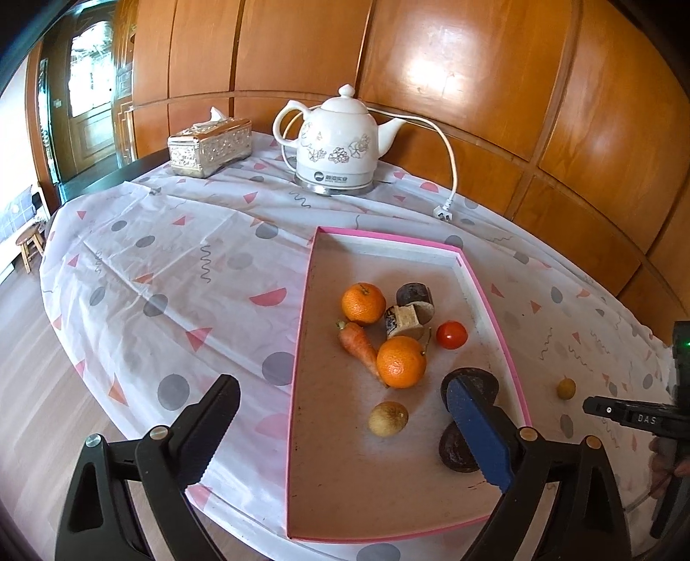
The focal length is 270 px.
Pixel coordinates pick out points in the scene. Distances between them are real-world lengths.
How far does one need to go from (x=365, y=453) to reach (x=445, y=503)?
2.96 inches

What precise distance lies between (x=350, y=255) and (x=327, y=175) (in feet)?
0.621

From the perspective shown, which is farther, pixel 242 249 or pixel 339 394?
pixel 242 249

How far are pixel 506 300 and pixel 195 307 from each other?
1.257ft

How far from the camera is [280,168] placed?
1.631ft

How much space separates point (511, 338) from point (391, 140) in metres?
0.377

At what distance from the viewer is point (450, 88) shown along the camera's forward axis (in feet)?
1.148

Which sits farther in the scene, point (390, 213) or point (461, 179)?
point (461, 179)

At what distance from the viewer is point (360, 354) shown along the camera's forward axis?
0.693 ft

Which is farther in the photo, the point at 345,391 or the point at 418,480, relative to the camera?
the point at 345,391

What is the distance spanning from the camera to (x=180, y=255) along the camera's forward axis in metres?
0.283

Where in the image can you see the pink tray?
(303,345)

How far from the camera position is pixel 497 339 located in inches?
8.94

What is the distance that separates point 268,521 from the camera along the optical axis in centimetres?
13.1

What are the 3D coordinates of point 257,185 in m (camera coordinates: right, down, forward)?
(-0.148, -0.201, 0.414)

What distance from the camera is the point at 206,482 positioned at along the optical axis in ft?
0.459

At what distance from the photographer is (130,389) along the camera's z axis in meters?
0.168

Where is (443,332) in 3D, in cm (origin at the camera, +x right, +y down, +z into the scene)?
(9.2, 2.9, 22.9)
